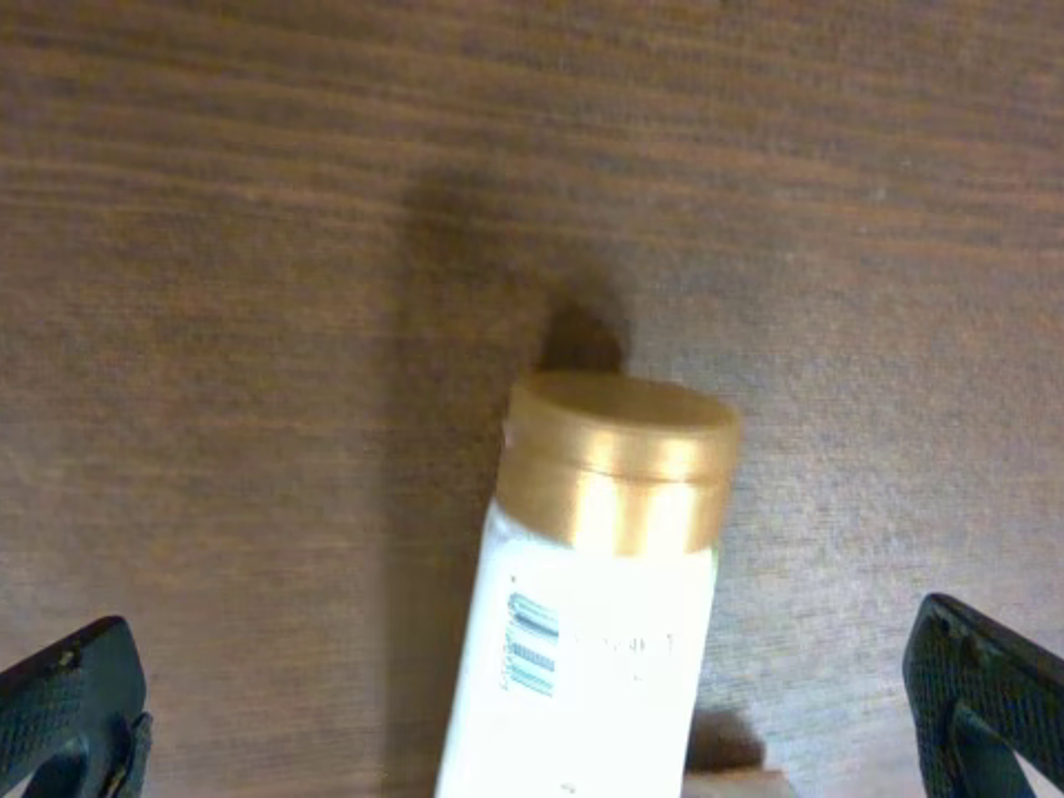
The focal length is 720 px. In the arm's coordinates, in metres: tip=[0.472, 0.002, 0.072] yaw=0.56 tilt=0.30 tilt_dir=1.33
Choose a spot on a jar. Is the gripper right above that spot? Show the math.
Jar: pixel (597, 573)
Where the gripper would land: (430, 460)
Error right in the image ≈ 0.026 m
Error up in the image ≈ -0.009 m
Image right, in the arm's axes = (cos(yaw), sin(yaw)) = (cos(0.56), sin(0.56)) = (0.847, 0.531)
Image up, in the arm's axes = (-sin(yaw), cos(yaw)) = (-0.531, 0.847)
Move = error right × image right + error up × image up = 0.026 × (0.847, 0.531) + (-0.009) × (-0.531, 0.847) = (0.027, 0.006) m
Target = tip + move = (0.472, 0.002) + (0.027, 0.006) = (0.499, 0.008) m
Distance to move = √(0.027² + 0.006²) = 0.028 m
Lined up (within 0.02 m)? 0.028 ≥ 0.02, so no
